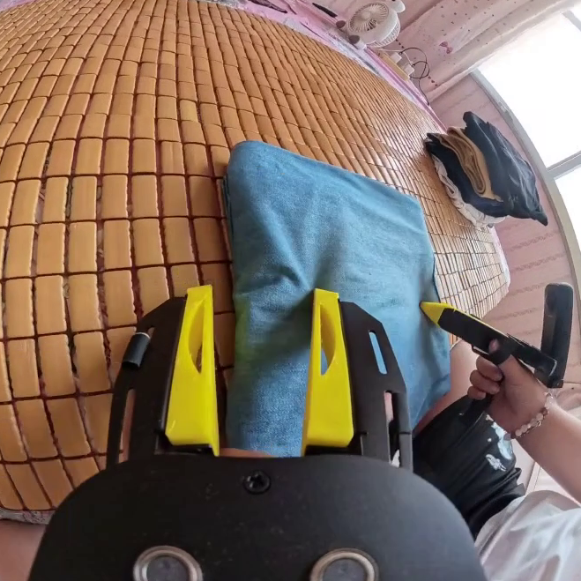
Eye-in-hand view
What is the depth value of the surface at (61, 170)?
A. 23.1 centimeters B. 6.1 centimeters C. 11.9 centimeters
C.
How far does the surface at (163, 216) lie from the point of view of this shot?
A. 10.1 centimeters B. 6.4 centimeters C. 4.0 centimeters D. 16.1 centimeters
D.
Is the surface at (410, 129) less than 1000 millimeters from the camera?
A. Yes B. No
A.
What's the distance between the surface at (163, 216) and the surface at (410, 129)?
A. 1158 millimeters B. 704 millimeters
B.
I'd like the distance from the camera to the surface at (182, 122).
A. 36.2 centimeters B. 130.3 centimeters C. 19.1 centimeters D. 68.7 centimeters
C.
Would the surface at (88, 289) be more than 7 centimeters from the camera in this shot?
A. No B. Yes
B.
